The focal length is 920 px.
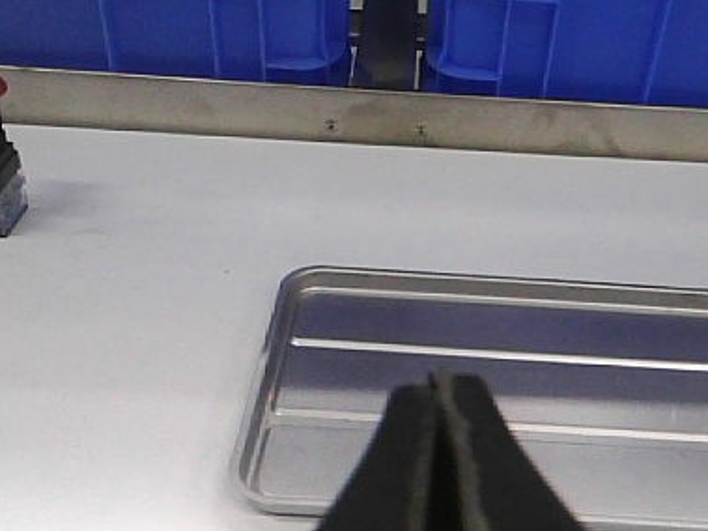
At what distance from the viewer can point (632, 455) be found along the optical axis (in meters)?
0.35

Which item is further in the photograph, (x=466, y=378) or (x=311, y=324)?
(x=311, y=324)

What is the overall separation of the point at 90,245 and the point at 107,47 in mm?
155

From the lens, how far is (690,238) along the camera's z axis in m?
0.49

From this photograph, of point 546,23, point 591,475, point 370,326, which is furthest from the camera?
point 546,23

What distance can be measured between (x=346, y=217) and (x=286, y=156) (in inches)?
3.19

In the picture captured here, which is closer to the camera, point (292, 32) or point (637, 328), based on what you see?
point (637, 328)

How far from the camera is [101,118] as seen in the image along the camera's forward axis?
58.8cm

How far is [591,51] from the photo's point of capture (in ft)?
1.78

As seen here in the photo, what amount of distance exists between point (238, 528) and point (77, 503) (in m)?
0.06

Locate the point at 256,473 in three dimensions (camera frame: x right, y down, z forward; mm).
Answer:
(-35, 76, 347)

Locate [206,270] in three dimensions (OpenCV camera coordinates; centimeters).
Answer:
(-7.2, 0.2, 45.9)

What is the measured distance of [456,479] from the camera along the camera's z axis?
3.54 inches

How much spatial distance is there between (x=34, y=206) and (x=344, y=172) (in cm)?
17.1

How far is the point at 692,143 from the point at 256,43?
0.28m

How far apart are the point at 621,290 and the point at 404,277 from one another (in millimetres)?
104

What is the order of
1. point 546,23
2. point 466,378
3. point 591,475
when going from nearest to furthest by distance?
point 466,378 < point 591,475 < point 546,23

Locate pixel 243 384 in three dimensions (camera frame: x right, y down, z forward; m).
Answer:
(-0.045, 0.049, 0.391)

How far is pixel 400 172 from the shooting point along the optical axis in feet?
1.80

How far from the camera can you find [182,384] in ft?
1.28

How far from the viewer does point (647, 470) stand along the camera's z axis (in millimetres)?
348

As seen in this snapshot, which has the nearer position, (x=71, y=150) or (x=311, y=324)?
(x=311, y=324)

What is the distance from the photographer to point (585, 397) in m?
0.38
